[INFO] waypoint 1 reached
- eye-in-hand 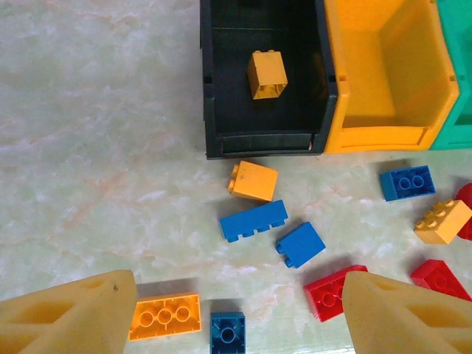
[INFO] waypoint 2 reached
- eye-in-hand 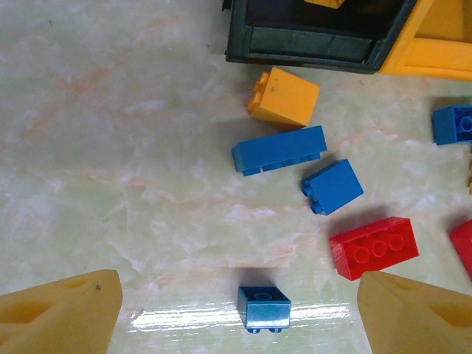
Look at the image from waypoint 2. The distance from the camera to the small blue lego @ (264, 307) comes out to 200 millimeters.
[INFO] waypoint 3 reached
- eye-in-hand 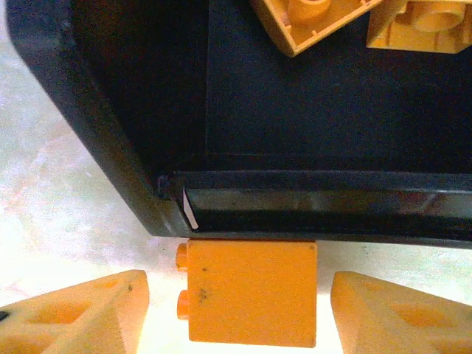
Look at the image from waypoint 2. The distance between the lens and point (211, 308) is 223 millimeters.
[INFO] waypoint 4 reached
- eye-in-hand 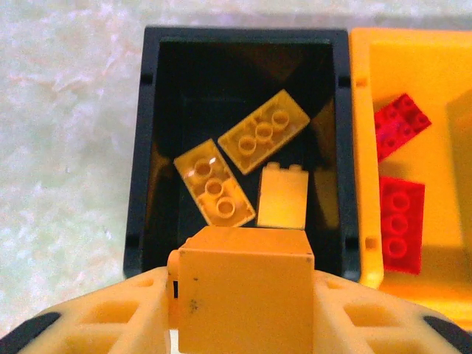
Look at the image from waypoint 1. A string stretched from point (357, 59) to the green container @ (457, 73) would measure 113 millimeters.
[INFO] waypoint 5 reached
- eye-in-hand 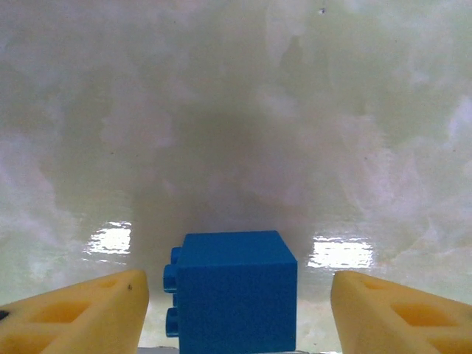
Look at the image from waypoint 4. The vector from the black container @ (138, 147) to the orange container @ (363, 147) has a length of 121 millimeters.
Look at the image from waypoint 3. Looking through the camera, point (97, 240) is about 124 millimeters away.
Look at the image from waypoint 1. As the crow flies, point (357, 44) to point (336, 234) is 239 millimeters.
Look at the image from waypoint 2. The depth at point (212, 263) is 225 millimeters.
